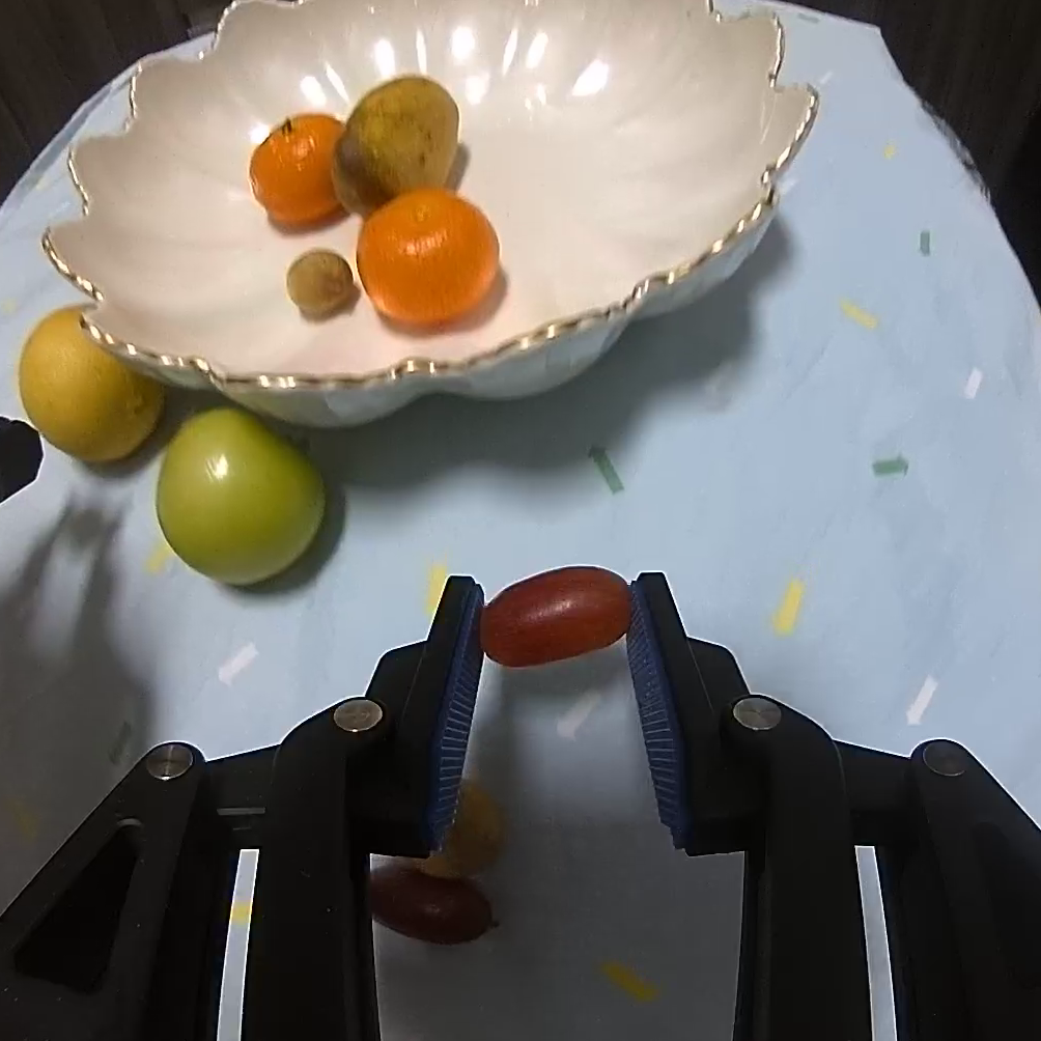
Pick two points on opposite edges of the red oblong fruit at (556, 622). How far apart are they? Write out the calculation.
True span ≈ 1.7 cm
Edge pixels: (544, 572), (566, 658)
Span in pixels = √((566 − 544)² + (658 − 572)²) = 89 px
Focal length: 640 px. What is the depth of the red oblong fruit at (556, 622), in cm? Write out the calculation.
Distance = focal length × true span / span in pixels = 640 × 1.7 / 89 = 12.2 cm
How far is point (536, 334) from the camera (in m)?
0.127
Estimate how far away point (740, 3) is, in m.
0.344
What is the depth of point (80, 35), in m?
0.520
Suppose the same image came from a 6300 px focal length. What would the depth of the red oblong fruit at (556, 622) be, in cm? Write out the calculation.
Distance = focal length × true span / span in pixels = 6300 × 1.7 / 89 = 120.3 cm
